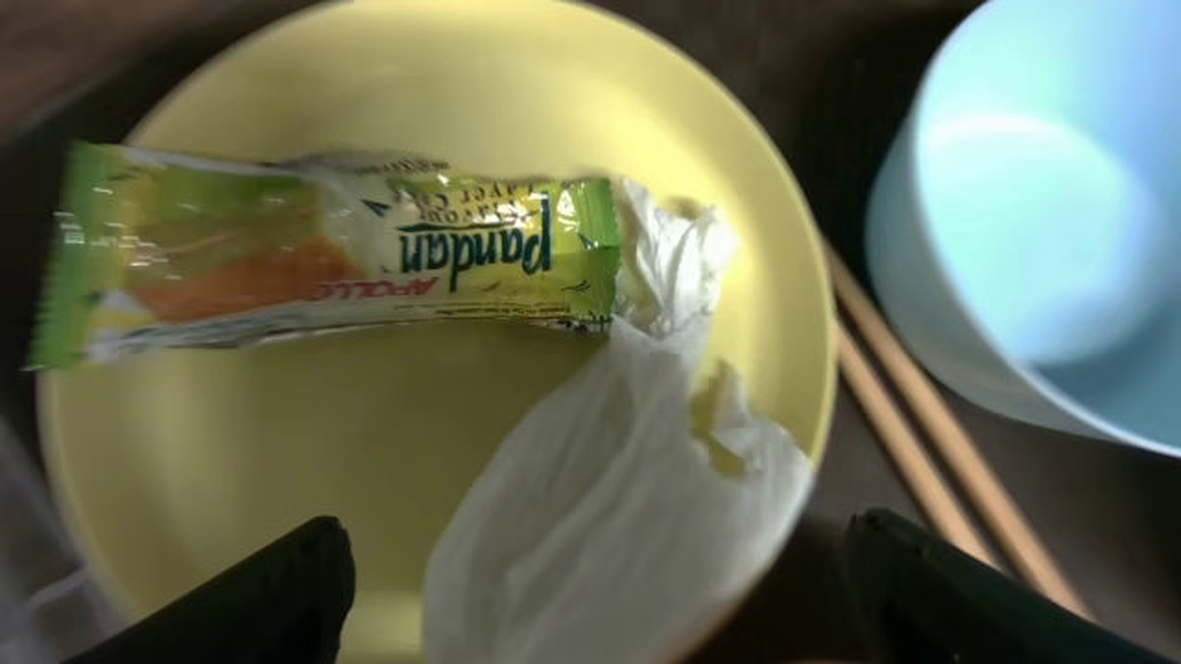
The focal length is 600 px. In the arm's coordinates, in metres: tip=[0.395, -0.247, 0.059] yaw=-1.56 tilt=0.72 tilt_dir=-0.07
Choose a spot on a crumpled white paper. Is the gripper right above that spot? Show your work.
Crumpled white paper: at (628, 463)
Spot straight below the gripper: (579, 534)
Offset right in the image ≈ 0.010 m
Offset up in the image ≈ 0.015 m
Image right, in the arm's axes = (cos(yaw), sin(yaw)) = (cos(-1.56), sin(-1.56)) = (0.011, -1.000)
Image up, in the arm's axes = (-sin(yaw), cos(yaw)) = (1.000, 0.011)
Move = offset right * image right + offset up * image up = 0.010 * (0.011, -1.000) + 0.015 * (1.000, 0.011) = (0.015, -0.010) m
Target = tip + move = (0.395, -0.247) + (0.015, -0.010) = (0.410, -0.257) m
Distance to move = sqrt(0.015^2 + (-0.010)^2) = 0.018 m
Lined up (within 0.02 m)? 0.018 < 0.02, so yes
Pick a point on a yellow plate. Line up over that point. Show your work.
Yellow plate: at (427, 406)
Spot straight below the gripper: (579, 534)
Offset right in the image ≈ -0.040 m
Offset up in the image ≈ 0.030 m
Image right, in the arm's axes = (cos(yaw), sin(yaw)) = (cos(-1.56), sin(-1.56)) = (0.011, -1.000)
Image up, in the arm's axes = (-sin(yaw), cos(yaw)) = (1.000, 0.011)
Move = offset right * image right + offset up * image up = -0.040 * (0.011, -1.000) + 0.030 * (1.000, 0.011) = (0.030, 0.040) m
Target = tip + move = (0.395, -0.247) + (0.030, 0.040) = (0.425, -0.207) m
Distance to move = sqrt(0.030^2 + 0.040^2) = 0.050 m
Lined up before the move (within 0.02 m)? 0.050 >= 0.02, so no
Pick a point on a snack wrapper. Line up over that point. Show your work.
Snack wrapper: at (334, 268)
Spot straight below the gripper: (579, 534)
Offset right in the image ≈ -0.063 m
Offset up in the image ≈ 0.063 m
Image right, in the arm's axes = (cos(yaw), sin(yaw)) = (cos(-1.56), sin(-1.56)) = (0.011, -1.000)
Image up, in the arm's axes = (-sin(yaw), cos(yaw)) = (1.000, 0.011)
Move = offset right * image right + offset up * image up = -0.063 * (0.011, -1.000) + 0.063 * (1.000, 0.011) = (0.062, 0.064) m
Target = tip + move = (0.395, -0.247) + (0.062, 0.064) = (0.457, -0.183) m
Distance to move = sqrt(0.062^2 + 0.064^2) = 0.089 m
Lined up before the move (within 0.02 m)? 0.089 >= 0.02, so no
